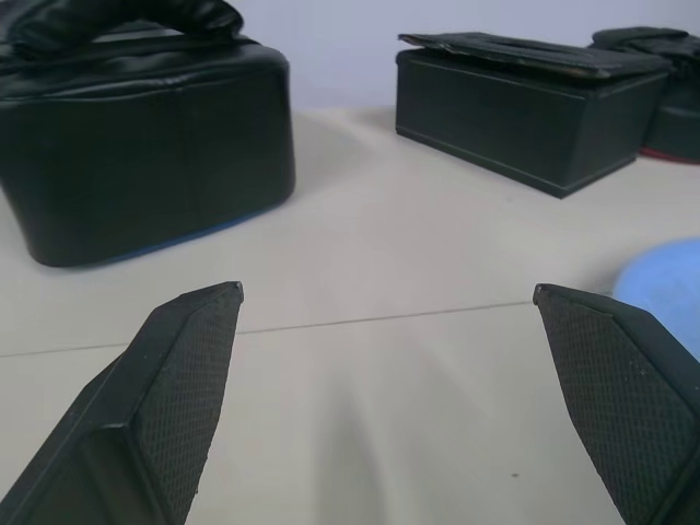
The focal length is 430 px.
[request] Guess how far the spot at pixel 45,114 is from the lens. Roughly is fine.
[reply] 8 in
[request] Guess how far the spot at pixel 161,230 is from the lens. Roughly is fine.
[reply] 11 in
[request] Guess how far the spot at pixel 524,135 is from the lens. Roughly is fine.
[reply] 13 in
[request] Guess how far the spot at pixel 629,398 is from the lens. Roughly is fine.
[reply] 3 in
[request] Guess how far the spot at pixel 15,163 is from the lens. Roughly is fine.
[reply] 9 in
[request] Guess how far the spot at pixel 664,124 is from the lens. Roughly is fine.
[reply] 15 in
